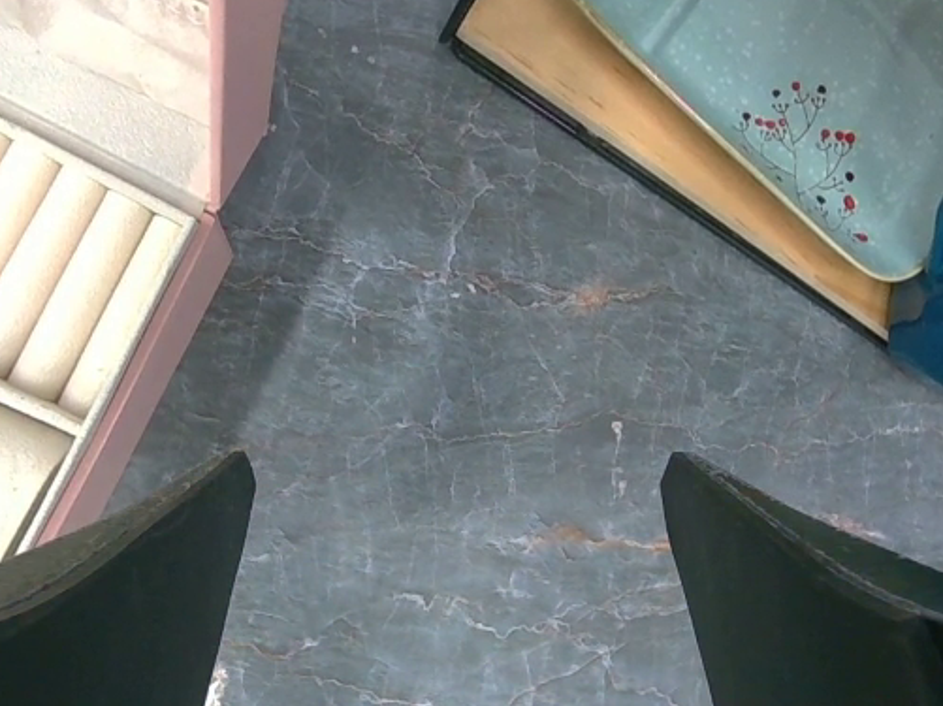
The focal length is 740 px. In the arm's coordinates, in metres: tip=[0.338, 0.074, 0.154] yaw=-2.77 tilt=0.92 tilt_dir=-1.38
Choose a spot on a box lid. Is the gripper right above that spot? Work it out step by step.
Box lid: at (119, 36)
Where the gripper would land: (371, 435)
Offset right in the image ≈ -0.072 m
Offset up in the image ≈ 0.099 m
Image right, in the arm's axes = (cos(yaw), sin(yaw)) = (cos(-2.77), sin(-2.77)) = (-0.932, -0.363)
Image up, in the arm's axes = (-sin(yaw), cos(yaw)) = (0.363, -0.932)
Move = offset right × image right + offset up × image up = -0.072 × (-0.932, -0.363) + 0.099 × (0.363, -0.932) = (0.103, -0.066) m
New position = tip + move = (0.338, 0.074) + (0.103, -0.066) = (0.441, 0.008) m
Distance to move = √(0.103² + (-0.066)²) = 0.122 m
Lined up (within 0.02 m)? 0.122 ≥ 0.02, so no
